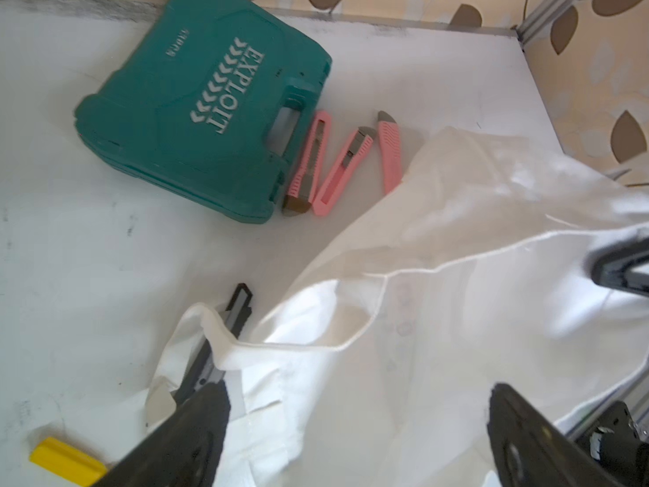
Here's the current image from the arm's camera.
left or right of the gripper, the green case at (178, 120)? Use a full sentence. The green case lies to the gripper's left.
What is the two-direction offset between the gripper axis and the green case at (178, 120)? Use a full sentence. Move 7.2 inches left and 1.8 inches up.
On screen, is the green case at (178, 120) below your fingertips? No.
